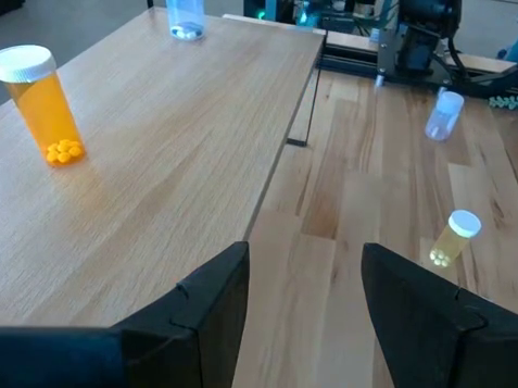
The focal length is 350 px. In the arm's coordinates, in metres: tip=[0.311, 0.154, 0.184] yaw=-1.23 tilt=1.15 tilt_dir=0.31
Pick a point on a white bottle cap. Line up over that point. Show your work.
White bottle cap: pixel (23, 64)
Spot straight below the gripper: (296, 339)
Error right in the image ~ -0.133 m
Error up in the image ~ 0.097 m
Image right, in the arm's axes = (cos(yaw), sin(yaw)) = (cos(-1.23), sin(-1.23)) = (0.334, -0.942)
Image up, in the arm's axes = (-sin(yaw), cos(yaw)) = (0.942, 0.334)
Move = error right * image right + error up * image up = -0.133 * (0.334, -0.942) + 0.097 * (0.942, 0.334) = (0.047, 0.158) m
Goal = tip + move = (0.311, 0.154) + (0.047, 0.158) = (0.358, 0.312) m
Distance to move = sqrt(0.047**2 + 0.158**2) = 0.165 m
Lined up before moving (within 0.02 m)? 0.165 >= 0.02, so no
